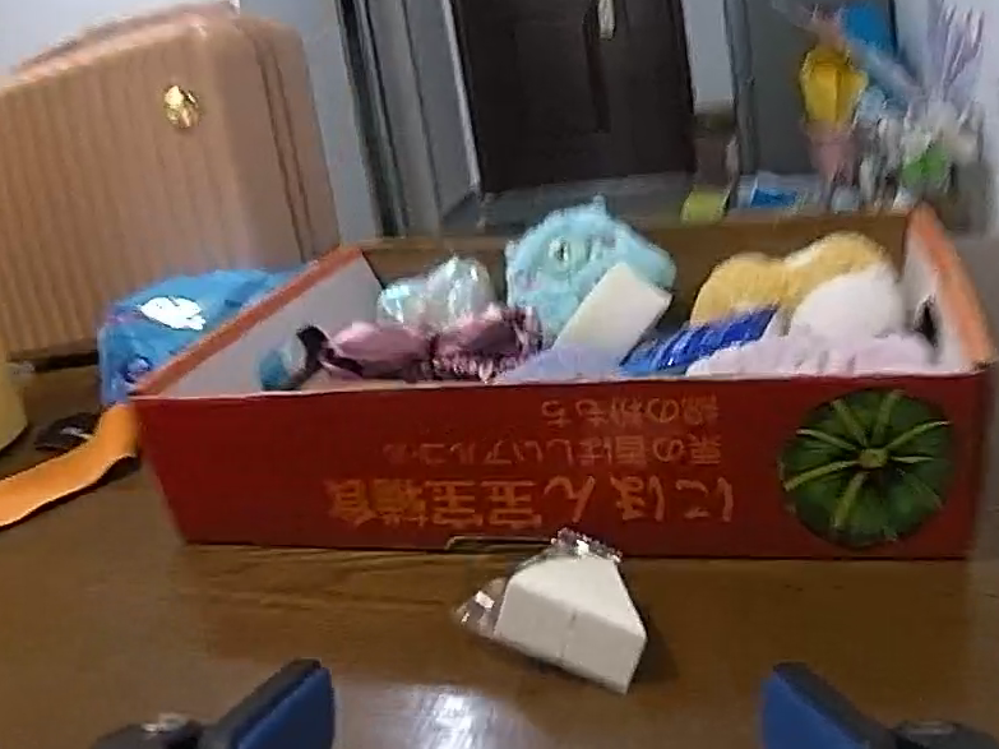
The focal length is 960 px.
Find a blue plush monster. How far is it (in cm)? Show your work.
Location: (563, 257)
Opposite edges: (508, 297), (642, 237)
Size in the image = sqrt((642 - 508)^2 + (297 - 237)^2) = 147 px
Physical size ≈ 7.7 cm
Distance = focal length * physical size / size in the image = 960 * 7.7 / 147 = 50.3 cm
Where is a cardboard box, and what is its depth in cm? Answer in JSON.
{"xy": [712, 470], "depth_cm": 31.1}
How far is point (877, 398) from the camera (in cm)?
28.3
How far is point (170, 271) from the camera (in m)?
0.637
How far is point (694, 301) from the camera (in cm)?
50.7
